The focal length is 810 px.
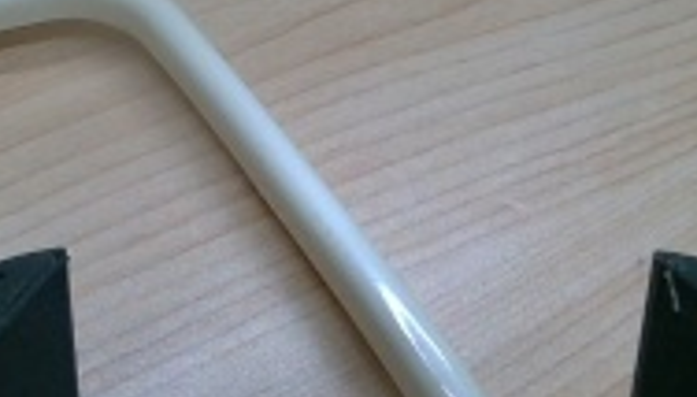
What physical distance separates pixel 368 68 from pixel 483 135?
0.033m

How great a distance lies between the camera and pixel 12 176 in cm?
16.0

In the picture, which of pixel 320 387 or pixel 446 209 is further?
pixel 446 209

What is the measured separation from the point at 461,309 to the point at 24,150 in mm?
96

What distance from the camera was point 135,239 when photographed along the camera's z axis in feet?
0.508

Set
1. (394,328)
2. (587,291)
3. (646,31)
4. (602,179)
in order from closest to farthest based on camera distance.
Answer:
(394,328) → (587,291) → (602,179) → (646,31)

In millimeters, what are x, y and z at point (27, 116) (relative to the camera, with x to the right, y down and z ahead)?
(-70, -18, 172)

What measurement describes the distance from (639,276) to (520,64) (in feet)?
0.215

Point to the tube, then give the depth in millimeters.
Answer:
[361,294], 142 millimeters

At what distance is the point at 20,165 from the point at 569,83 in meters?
0.132

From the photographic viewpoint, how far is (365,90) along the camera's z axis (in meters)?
0.195

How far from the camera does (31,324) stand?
0.083 m

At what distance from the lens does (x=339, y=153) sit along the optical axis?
0.180 metres

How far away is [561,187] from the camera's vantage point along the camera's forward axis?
18.4 cm

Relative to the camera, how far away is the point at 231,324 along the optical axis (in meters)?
0.146

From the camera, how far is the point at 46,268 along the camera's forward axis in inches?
3.49

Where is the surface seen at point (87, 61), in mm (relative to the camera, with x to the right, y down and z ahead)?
(-61, -32, 186)

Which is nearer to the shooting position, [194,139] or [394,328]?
[394,328]
